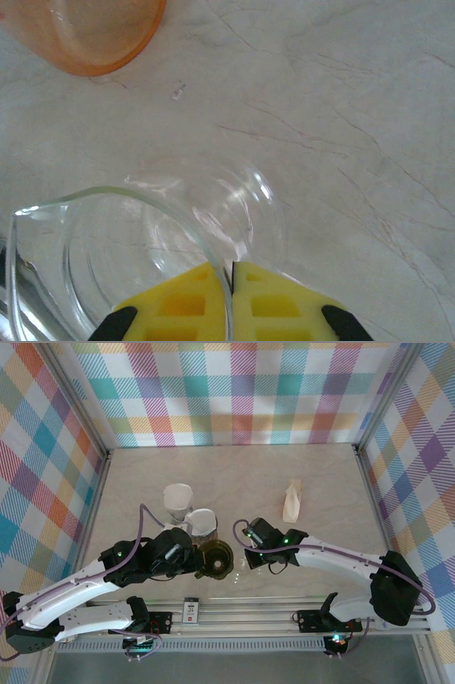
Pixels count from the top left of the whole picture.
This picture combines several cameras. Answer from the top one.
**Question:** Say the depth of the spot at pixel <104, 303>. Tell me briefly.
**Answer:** 19 cm, roughly.

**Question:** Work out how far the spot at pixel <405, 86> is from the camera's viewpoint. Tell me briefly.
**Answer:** The depth is 15 cm.

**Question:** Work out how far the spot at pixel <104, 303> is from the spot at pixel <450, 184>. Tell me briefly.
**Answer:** Just about 22 cm.

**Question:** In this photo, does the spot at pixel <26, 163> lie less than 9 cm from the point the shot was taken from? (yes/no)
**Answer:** No.

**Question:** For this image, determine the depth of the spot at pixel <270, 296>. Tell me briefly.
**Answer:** Its depth is about 7 cm.

